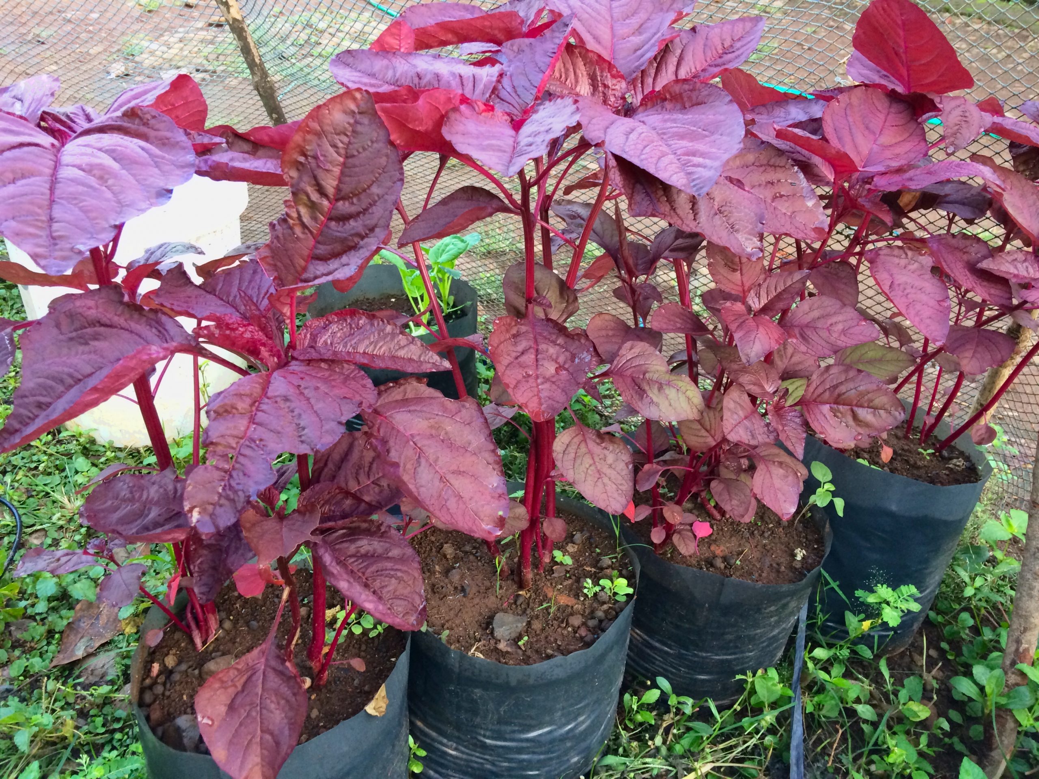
Checking: how far is the red plant stem at [587, 232] from my camera right now, in m? Answer in JSON.
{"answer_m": 0.78}
